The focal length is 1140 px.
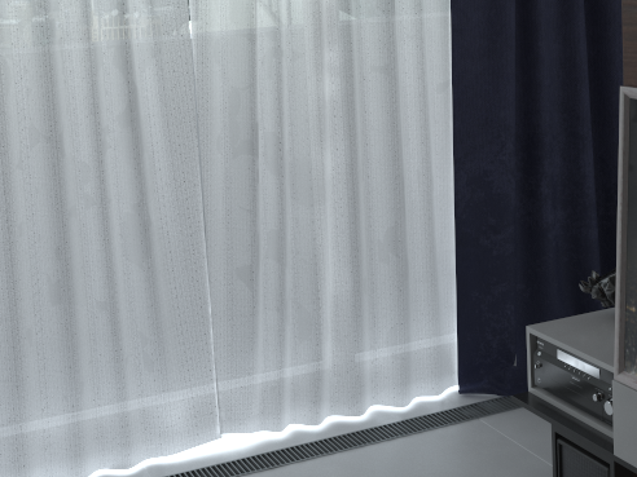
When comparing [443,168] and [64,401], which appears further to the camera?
[443,168]

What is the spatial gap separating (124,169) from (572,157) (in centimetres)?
162

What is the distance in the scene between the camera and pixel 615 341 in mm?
2780

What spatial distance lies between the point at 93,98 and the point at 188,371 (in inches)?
36.3

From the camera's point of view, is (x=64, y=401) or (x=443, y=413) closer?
(x=64, y=401)

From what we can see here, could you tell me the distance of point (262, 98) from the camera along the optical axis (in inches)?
142

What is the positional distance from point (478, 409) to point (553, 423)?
900 mm

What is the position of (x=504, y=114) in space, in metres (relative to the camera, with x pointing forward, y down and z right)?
(3.89, -0.42, 0.63)

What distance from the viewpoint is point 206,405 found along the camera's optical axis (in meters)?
3.70

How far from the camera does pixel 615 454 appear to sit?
2846 mm

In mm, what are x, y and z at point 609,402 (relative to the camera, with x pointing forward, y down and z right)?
(2914, 399, 714)

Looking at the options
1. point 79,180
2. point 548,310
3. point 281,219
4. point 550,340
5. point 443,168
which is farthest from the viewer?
point 548,310

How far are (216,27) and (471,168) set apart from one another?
3.38ft

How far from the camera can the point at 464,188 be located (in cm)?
393

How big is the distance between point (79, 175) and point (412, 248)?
118cm

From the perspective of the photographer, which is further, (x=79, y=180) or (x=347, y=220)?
(x=347, y=220)

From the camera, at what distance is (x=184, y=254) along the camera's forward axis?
3.56 metres

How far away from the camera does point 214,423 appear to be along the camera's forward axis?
3725 mm

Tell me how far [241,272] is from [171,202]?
1.07ft

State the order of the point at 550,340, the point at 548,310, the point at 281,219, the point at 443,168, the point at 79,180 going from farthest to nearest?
the point at 548,310 > the point at 443,168 > the point at 281,219 > the point at 79,180 > the point at 550,340

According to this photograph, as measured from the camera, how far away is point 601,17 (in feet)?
13.2

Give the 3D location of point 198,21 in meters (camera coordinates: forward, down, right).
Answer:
(3.42, -0.66, -0.36)

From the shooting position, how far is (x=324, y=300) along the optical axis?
3.77 metres
